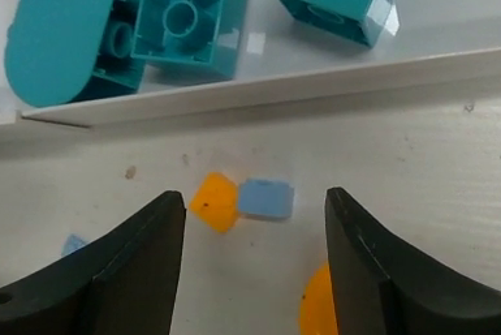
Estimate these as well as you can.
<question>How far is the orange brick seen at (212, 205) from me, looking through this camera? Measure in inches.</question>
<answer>~7.2 inches</answer>
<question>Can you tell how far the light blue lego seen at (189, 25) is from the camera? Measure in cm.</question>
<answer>~18.5 centimetres</answer>
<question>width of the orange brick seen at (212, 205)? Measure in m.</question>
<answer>~0.017 metres</answer>
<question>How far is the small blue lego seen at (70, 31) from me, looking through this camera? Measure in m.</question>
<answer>~0.176 metres</answer>
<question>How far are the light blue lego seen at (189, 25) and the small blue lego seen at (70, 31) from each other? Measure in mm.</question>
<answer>~41 millimetres</answer>
